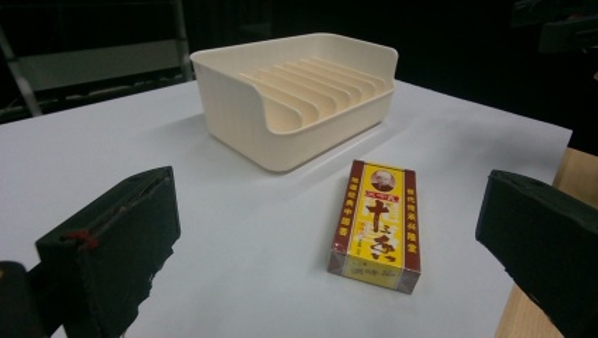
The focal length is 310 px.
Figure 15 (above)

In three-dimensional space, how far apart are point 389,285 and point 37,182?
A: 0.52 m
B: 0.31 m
B
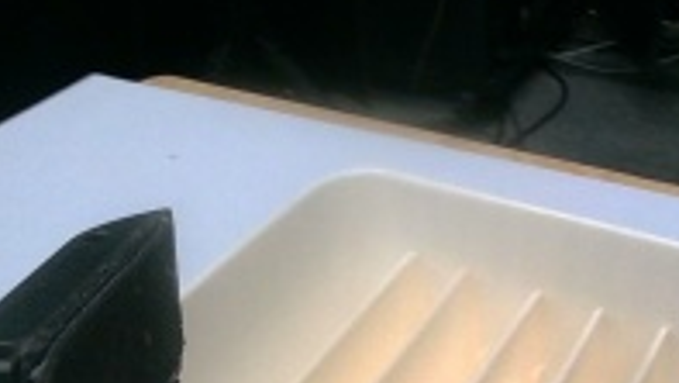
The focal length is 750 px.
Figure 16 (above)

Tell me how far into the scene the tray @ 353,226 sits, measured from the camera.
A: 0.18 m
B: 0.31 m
B
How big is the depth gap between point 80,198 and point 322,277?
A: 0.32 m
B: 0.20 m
B
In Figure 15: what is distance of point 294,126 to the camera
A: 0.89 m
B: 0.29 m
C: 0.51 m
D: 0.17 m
B
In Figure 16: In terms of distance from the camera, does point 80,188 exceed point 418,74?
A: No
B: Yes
A
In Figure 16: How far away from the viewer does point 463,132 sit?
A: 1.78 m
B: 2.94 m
A
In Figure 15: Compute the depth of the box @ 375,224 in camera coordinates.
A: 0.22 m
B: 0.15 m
A
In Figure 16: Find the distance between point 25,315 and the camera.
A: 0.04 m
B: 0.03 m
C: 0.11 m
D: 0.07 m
D
